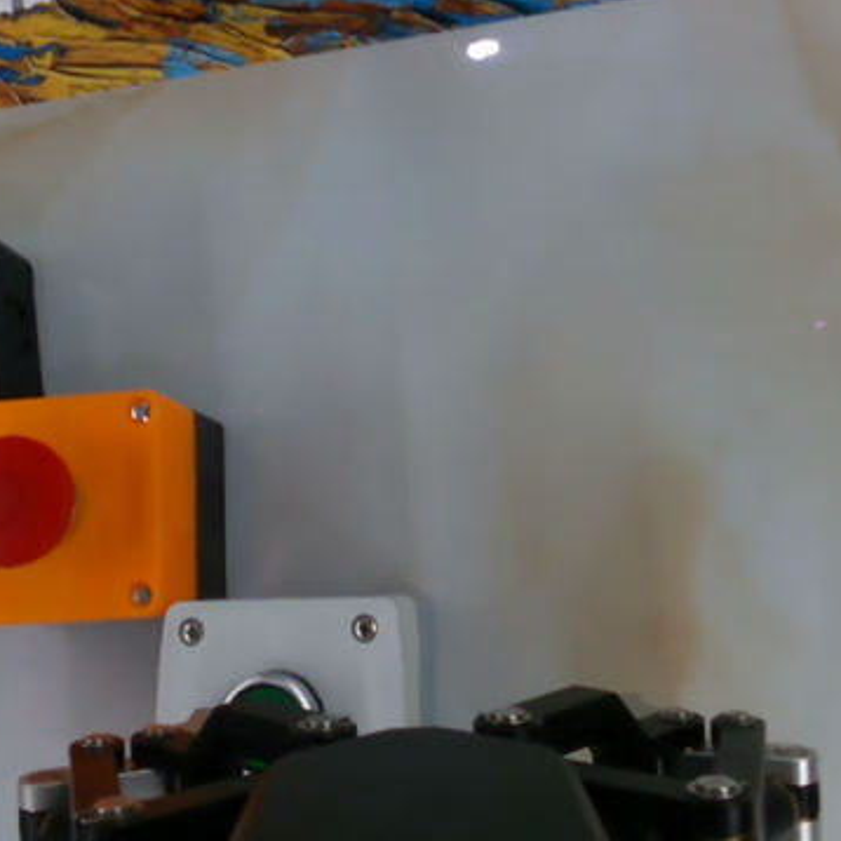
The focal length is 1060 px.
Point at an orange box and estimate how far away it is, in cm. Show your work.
Pixel: (76, 487)
Endpoints: (68, 397), (77, 620)
Apparent size = √((77 − 68)² + (620 − 397)²) = 223 px
Physical size ≈ 7.1 cm
Distance = focal length × physical size ÷ apparent size = 1060 × 7.1 ÷ 223 = 33.7 cm
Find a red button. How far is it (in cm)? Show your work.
Pixel: (8, 492)
Endpoints: (9, 438), (9, 567)
Apparent size = 567 − 438 = 129 px
Physical size ≈ 3.9 cm
Distance = focal length × physical size ÷ apparent size = 1060 × 3.9 ÷ 129 = 32.0 cm
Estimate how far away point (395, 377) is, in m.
0.396
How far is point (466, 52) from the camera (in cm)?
41.0
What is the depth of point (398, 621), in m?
0.310
